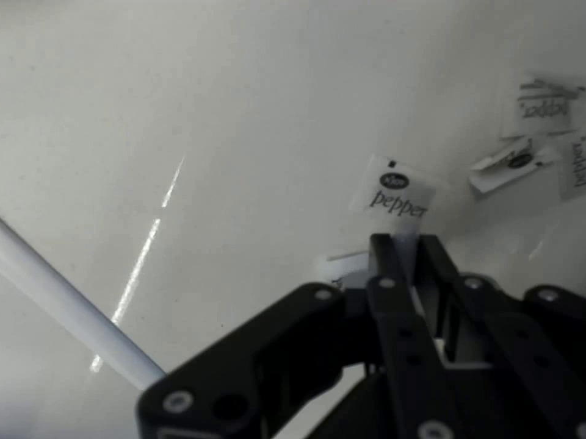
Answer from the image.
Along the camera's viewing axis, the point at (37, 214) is 0.17 metres out.
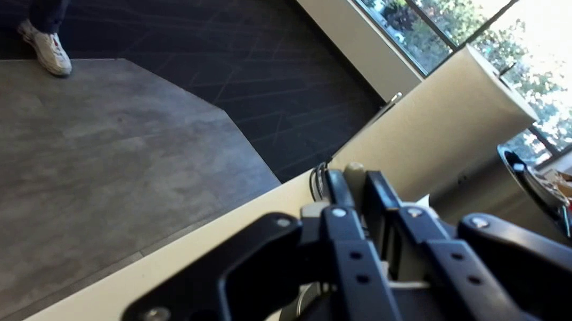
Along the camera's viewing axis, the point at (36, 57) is 1.58 metres out.
